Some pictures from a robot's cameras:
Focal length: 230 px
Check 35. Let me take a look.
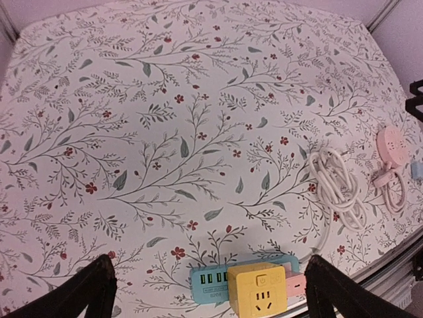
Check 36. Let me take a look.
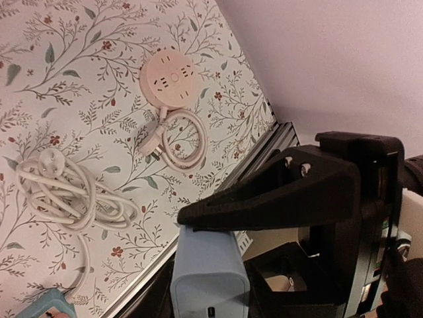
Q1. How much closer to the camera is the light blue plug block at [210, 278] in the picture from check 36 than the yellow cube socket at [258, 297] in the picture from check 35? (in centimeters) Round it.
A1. 15 centimetres

